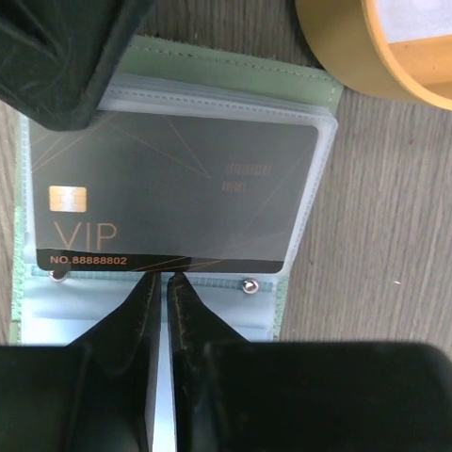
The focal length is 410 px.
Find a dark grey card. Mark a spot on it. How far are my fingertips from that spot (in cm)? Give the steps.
Where the fingertips would meet: at (162, 280), depth ≈ 14.9 cm
Dark grey card: at (168, 192), depth ≈ 12.5 cm
Forward = object depth - fingertip depth = 12.5 - 14.9 = -2.4 cm
Right of the fingertips ≈ 0.2 cm
Down from the fingertips ≈ -3.0 cm
Straight-line distance = √(forward² + right² + down²) = √((-2.4)² + 0.2² + (-3.0)²) = 3.8 cm
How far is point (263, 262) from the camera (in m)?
0.142
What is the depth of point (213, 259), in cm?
13.8
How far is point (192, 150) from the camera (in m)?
0.120
